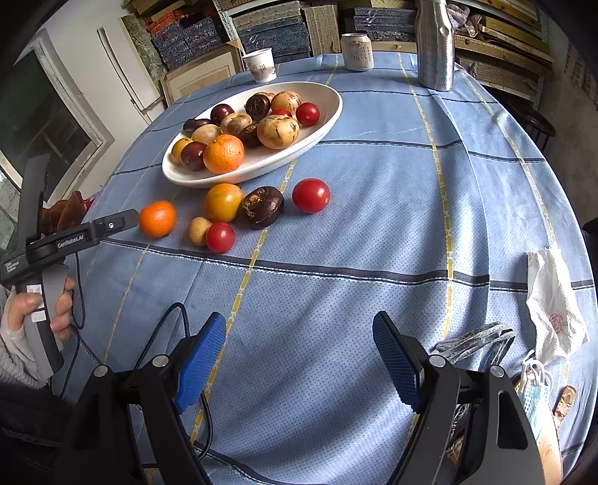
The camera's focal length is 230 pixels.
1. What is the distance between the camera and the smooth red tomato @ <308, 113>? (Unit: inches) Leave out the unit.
9.5
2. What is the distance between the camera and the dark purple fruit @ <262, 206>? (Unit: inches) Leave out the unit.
7.5
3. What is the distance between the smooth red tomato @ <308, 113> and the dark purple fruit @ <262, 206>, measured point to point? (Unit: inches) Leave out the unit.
5.7
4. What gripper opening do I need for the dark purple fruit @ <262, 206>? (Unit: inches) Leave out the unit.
1.6
